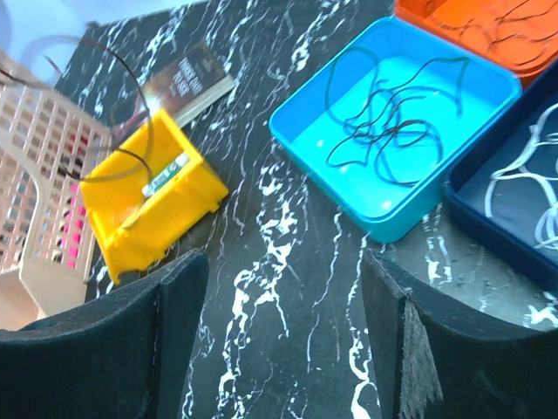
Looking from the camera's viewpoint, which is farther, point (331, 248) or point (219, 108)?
point (219, 108)

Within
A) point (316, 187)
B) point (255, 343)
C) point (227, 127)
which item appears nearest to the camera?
point (255, 343)

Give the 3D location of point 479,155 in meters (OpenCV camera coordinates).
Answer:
(0.157, -0.042, 0.287)

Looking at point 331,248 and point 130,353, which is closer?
point 130,353

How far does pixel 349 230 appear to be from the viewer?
34.1 centimetres

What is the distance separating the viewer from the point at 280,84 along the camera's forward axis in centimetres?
44.8

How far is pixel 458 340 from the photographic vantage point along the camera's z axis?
2.33 inches

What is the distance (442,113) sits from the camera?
1.122 ft

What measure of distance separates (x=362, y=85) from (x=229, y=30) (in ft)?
0.779

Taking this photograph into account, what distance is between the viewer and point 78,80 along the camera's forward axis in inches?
25.85

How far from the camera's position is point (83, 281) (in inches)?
18.40

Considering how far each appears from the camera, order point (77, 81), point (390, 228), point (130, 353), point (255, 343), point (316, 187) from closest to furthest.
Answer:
point (130, 353) < point (390, 228) < point (255, 343) < point (316, 187) < point (77, 81)

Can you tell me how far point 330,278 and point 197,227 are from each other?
166 millimetres

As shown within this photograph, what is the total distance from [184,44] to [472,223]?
1.576 ft

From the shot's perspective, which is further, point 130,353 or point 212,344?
point 212,344

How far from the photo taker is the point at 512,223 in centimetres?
28.1

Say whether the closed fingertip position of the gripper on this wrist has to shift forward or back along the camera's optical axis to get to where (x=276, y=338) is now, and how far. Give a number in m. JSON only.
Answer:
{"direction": "forward", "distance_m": 0.184}

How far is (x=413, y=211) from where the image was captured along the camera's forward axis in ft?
0.972

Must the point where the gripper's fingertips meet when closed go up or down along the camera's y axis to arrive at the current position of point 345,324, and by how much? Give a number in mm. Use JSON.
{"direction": "down", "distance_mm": 76}

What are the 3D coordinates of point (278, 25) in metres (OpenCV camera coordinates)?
(0.000, -0.238, 0.491)

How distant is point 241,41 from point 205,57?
5.3cm

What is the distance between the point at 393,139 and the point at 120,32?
0.537 meters

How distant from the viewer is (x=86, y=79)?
2.117 feet

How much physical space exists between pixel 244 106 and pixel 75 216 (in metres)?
0.246

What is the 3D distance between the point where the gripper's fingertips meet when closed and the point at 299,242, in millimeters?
211

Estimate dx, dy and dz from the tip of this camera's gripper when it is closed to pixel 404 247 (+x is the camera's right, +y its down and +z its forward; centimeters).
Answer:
(10.5, 1.3, 16.4)

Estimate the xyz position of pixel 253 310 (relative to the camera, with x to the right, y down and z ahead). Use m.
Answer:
(-0.023, 0.094, 0.354)
